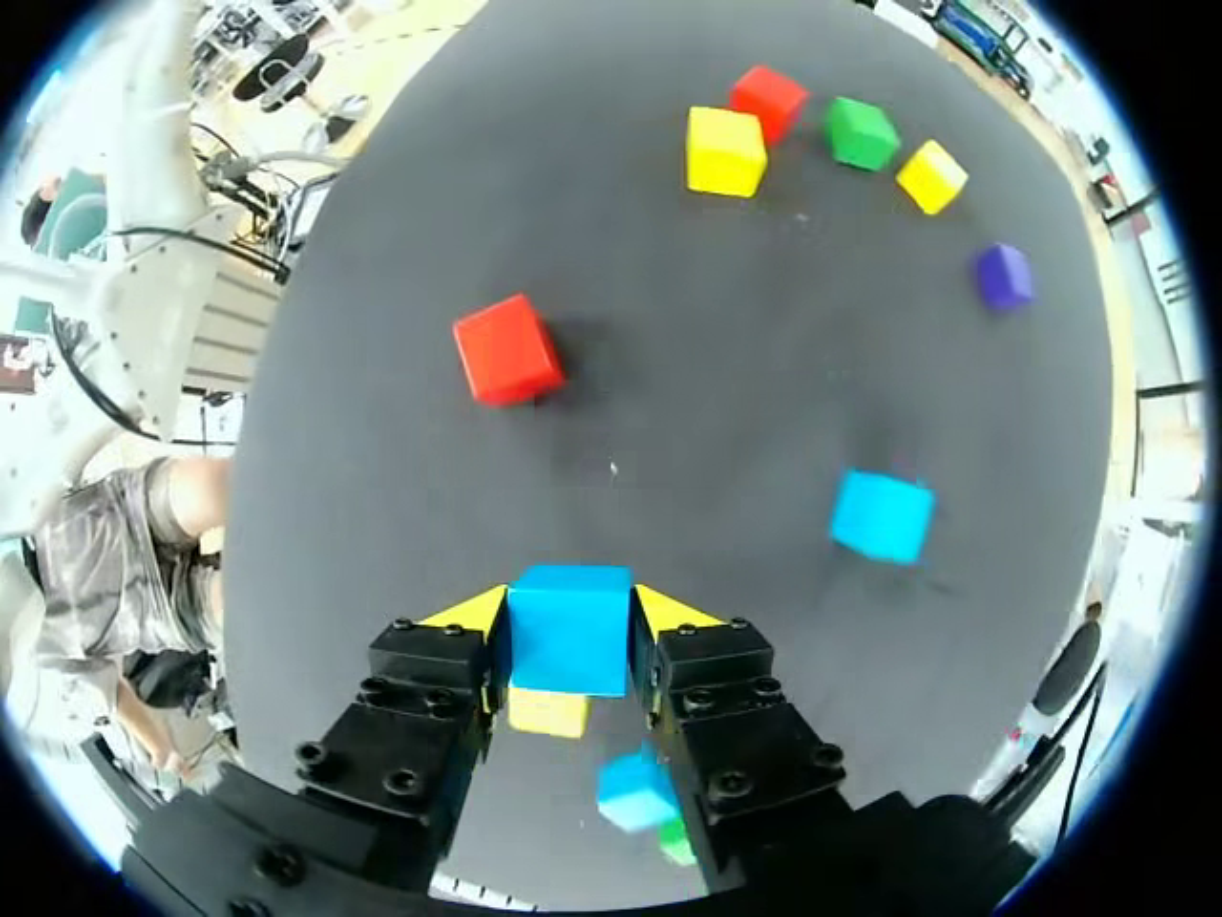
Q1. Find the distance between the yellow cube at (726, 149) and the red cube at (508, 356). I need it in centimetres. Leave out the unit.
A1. 12.4

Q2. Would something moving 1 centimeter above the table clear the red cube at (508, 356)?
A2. no

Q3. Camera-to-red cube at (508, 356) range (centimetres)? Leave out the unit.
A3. 13.4

